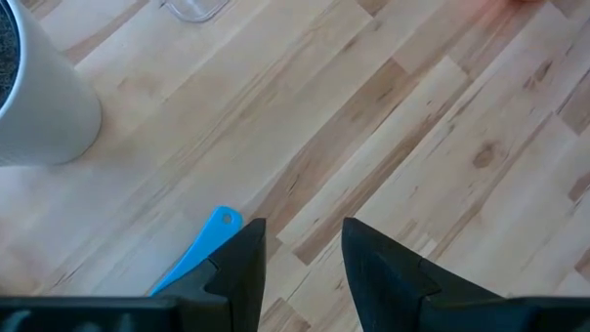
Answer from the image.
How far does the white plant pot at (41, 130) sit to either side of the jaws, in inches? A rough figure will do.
7 inches to the left
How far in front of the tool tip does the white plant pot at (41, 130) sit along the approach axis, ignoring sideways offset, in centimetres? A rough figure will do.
12 centimetres
